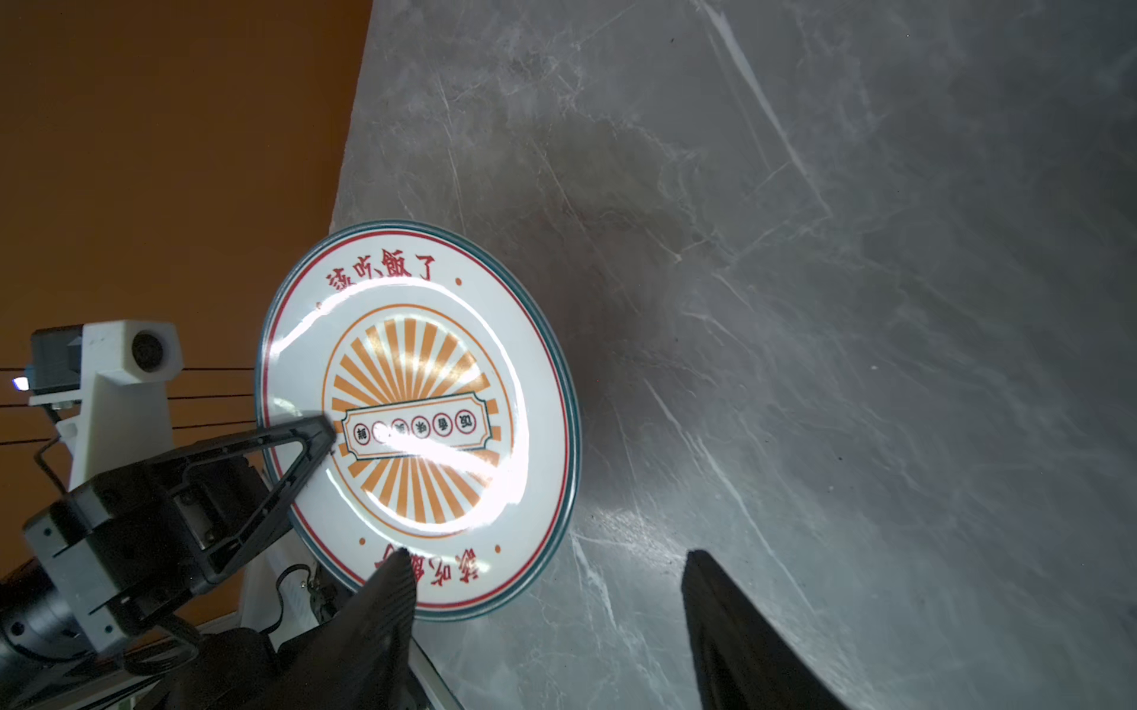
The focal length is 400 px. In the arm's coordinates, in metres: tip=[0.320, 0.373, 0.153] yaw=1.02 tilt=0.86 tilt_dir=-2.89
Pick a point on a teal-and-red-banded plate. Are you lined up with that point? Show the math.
Teal-and-red-banded plate: pixel (408, 341)
Spot straight below the gripper: (728, 469)
Offset right in the image ≈ -0.116 m
Offset up in the image ≈ 0.060 m
Image right, in the arm's axes = (cos(yaw), sin(yaw)) = (cos(1.02), sin(1.02)) = (0.523, 0.852)
Image up, in the arm's axes = (-sin(yaw), cos(yaw)) = (-0.852, 0.523)
Move = offset right * image right + offset up * image up = -0.116 * (0.523, 0.852) + 0.060 * (-0.852, 0.523) = (-0.112, -0.067) m
Target = tip + move = (0.320, 0.373) + (-0.112, -0.067) = (0.208, 0.306) m
Distance to move = sqrt((-0.112)^2 + (-0.067)^2) = 0.131 m
Lined up (within 0.02 m)? 0.131 >= 0.02, so no
